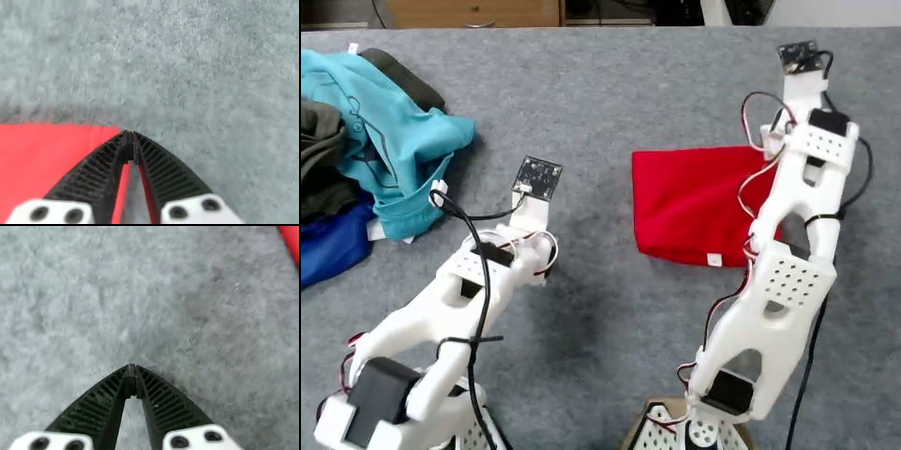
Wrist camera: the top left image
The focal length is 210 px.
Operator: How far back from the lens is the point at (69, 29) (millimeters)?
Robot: Approximately 151 millimeters.
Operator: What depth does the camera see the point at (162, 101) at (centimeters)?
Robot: Approximately 17 centimeters.
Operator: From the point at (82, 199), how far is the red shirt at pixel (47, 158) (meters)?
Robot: Approximately 0.07 meters.
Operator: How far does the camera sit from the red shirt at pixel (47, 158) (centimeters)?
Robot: Approximately 14 centimeters.
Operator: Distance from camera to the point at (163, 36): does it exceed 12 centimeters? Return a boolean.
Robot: True
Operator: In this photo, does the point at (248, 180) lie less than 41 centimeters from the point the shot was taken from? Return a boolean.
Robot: True
